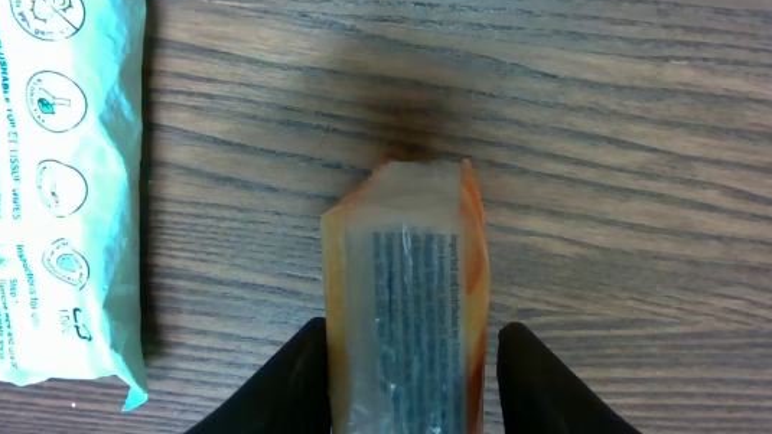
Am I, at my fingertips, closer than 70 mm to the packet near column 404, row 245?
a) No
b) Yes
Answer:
b
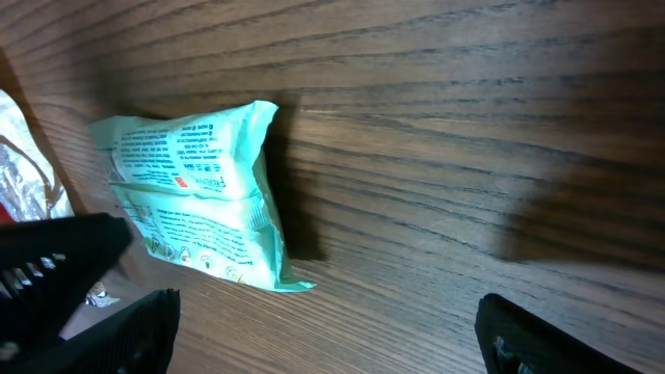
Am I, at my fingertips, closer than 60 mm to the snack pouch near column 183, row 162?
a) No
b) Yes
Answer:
a
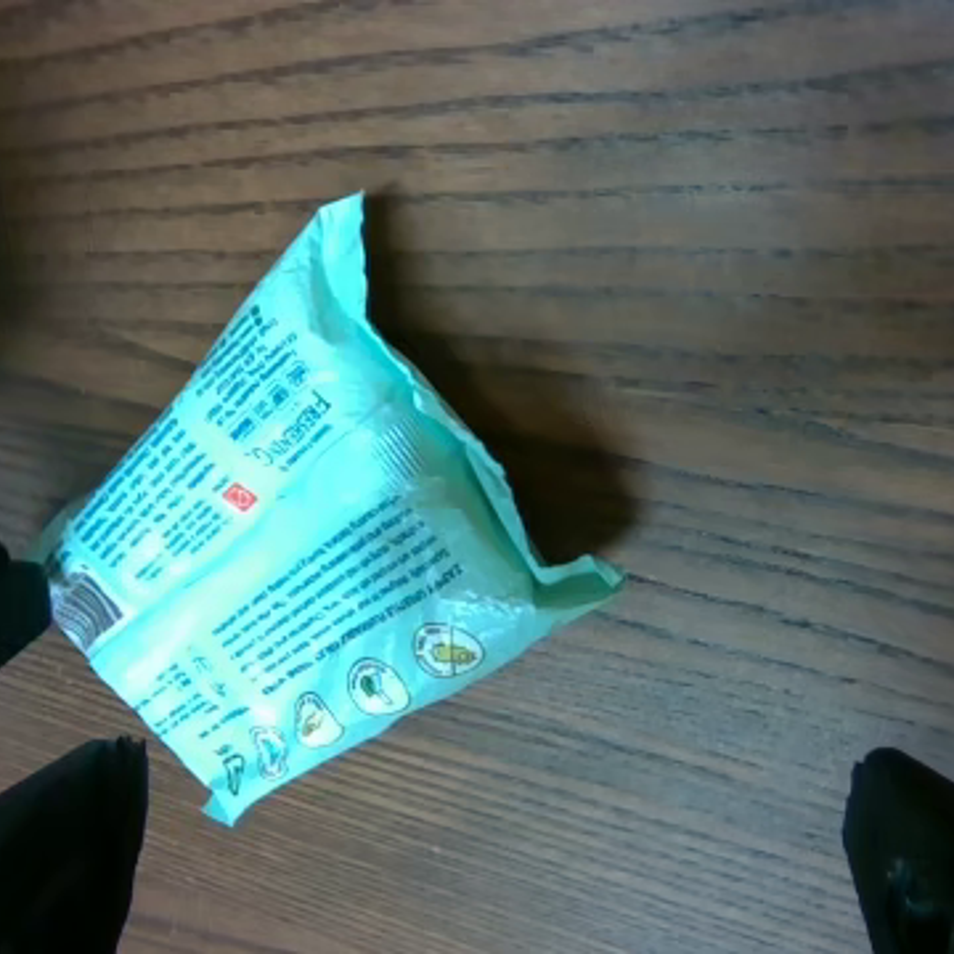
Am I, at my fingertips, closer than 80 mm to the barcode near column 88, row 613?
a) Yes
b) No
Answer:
b
